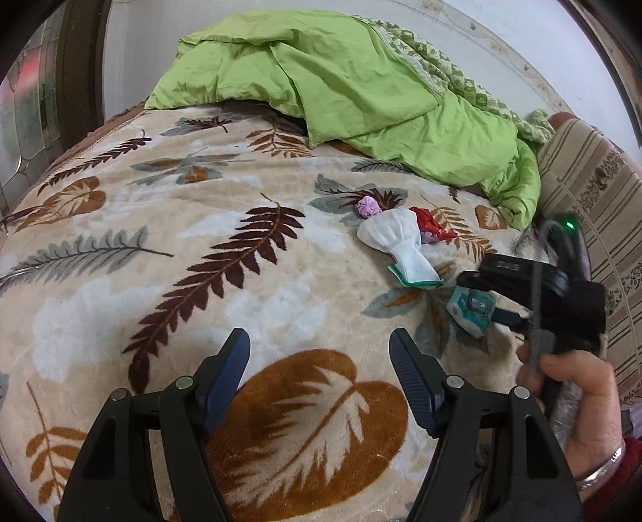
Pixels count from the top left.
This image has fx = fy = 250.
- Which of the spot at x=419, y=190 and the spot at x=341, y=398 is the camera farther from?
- The spot at x=419, y=190.
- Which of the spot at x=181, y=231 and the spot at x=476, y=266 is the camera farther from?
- The spot at x=476, y=266.
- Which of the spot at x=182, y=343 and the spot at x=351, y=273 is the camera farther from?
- The spot at x=351, y=273.
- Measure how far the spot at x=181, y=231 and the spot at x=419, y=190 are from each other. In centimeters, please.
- 40.3cm.
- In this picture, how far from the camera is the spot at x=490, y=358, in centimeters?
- 20.8cm.
